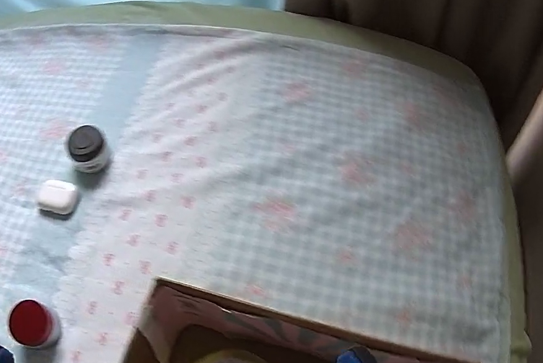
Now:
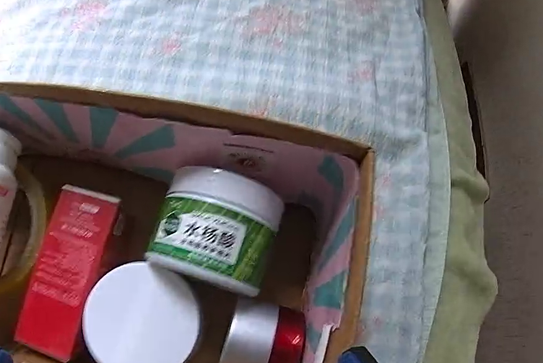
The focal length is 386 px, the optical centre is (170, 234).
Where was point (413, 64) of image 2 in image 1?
[495, 267]
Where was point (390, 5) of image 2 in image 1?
[482, 212]
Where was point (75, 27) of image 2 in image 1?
[269, 226]
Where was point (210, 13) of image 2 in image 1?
[370, 228]
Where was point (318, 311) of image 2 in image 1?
out of view
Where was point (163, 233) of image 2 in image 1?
out of view
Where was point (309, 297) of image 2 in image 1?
out of view
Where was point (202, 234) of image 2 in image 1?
out of view
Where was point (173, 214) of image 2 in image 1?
out of view
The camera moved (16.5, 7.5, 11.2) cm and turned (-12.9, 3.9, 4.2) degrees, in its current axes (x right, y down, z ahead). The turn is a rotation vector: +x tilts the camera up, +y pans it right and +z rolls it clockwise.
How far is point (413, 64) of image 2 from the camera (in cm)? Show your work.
Match in image 1: (495, 267)
Lens distortion: too large to triangulate
Depth by eye ≈ 25.9 cm
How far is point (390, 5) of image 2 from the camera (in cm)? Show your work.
Match in image 1: (482, 212)
Lens distortion: too large to triangulate
Depth by eye ≈ 27.4 cm
